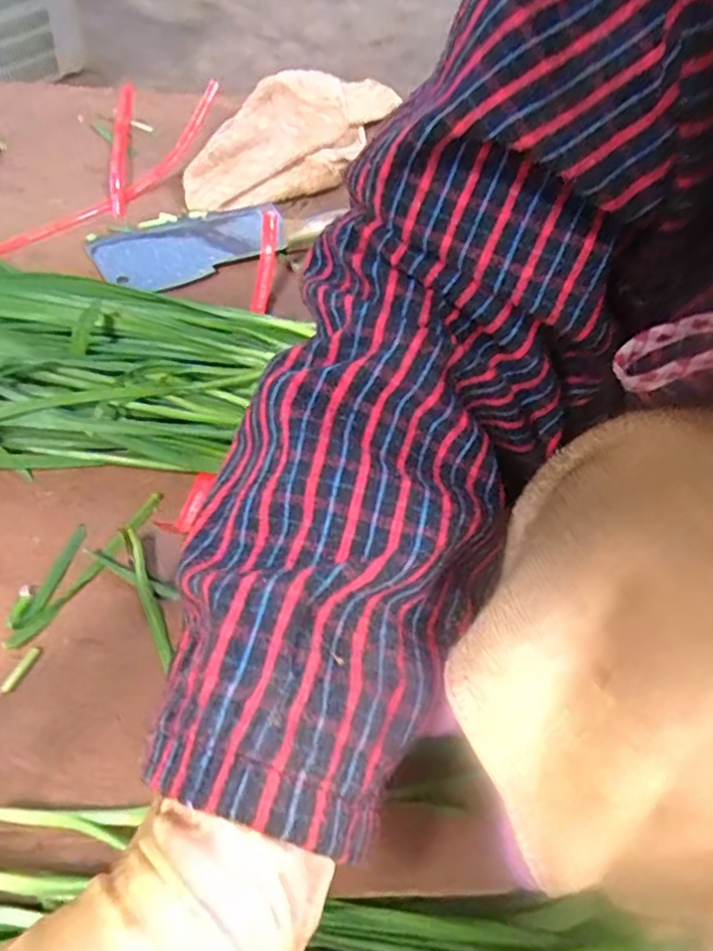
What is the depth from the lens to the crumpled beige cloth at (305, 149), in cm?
66.5
